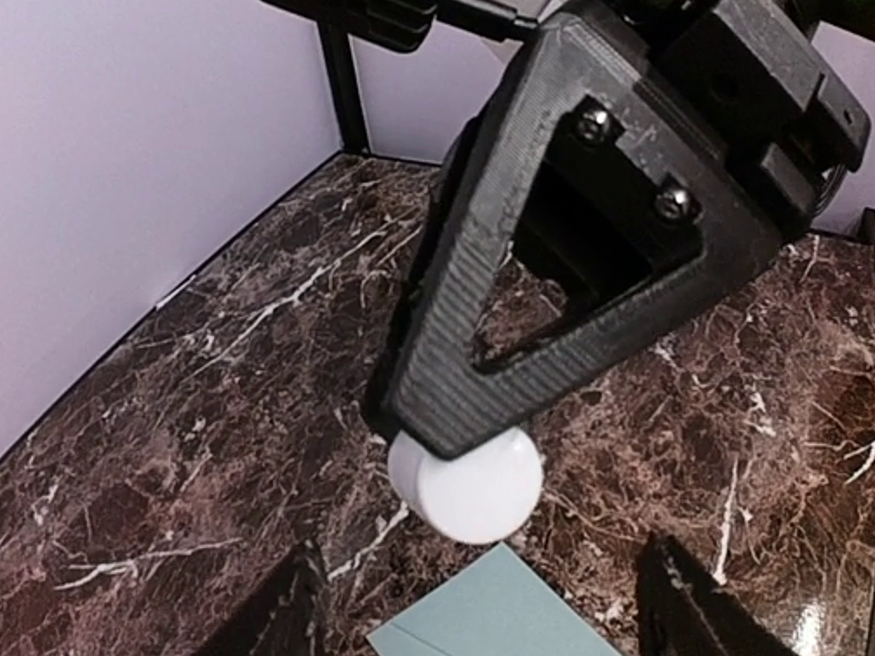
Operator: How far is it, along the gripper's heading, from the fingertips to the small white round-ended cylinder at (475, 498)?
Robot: Close to 0.9 cm.
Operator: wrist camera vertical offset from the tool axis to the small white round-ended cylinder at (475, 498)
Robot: The small white round-ended cylinder at (475, 498) is 0.8 cm up.
